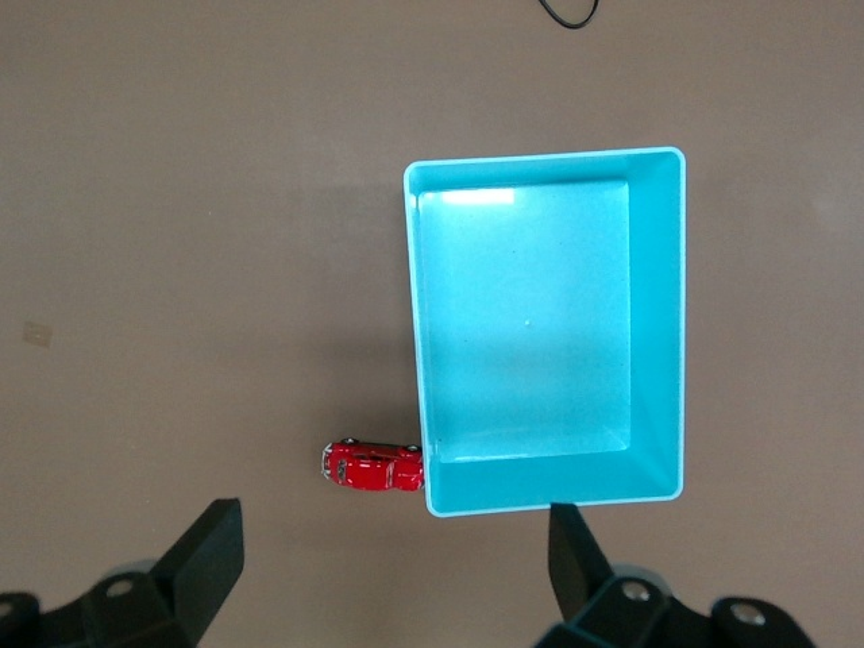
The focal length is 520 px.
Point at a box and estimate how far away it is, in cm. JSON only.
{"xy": [554, 486], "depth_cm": 51.7}
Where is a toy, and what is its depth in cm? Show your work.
Location: (371, 467)
Opposite edges: (373, 443), (373, 490)
Span in the image = 490 − 443 = 47 px
Actual span ≈ 4.9 cm
Depth = focal length × actual span ÷ span in the image = 520 × 4.9 ÷ 47 = 54.2 cm
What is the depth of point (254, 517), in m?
0.583
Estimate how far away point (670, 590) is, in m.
0.604
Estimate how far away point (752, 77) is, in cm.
53.1
